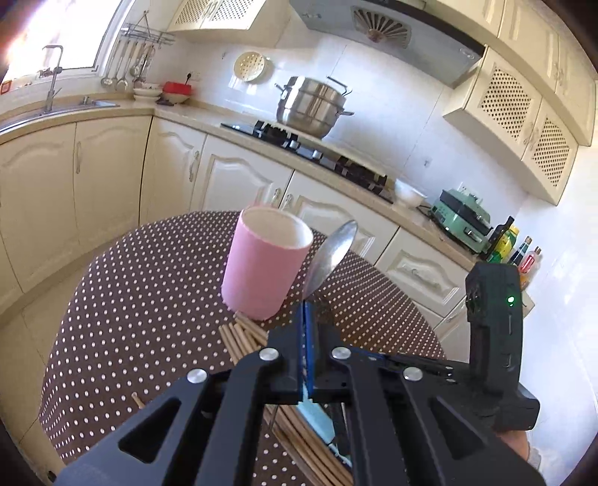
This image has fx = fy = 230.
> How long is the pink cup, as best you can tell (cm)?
~12.6 cm
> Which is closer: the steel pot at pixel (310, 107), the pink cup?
the pink cup
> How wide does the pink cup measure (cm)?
~7.5 cm
